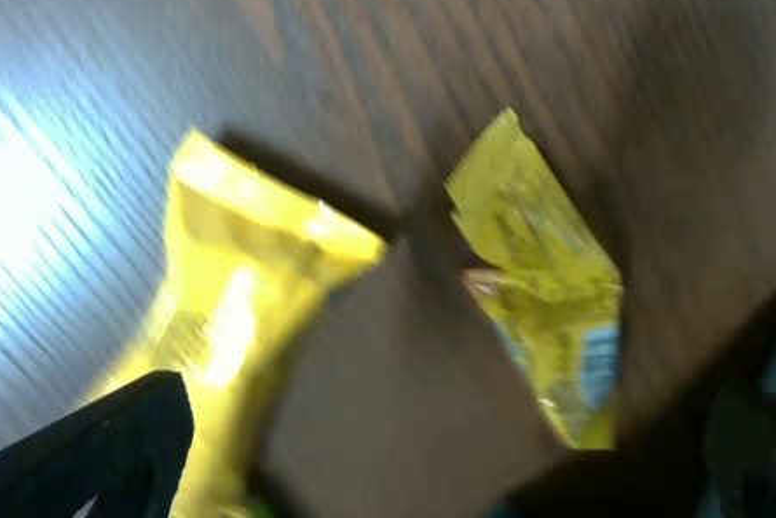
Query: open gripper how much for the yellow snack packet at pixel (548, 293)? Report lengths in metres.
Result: Roughly 0.042 metres
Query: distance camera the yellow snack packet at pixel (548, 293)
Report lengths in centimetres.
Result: Roughly 18.6 centimetres
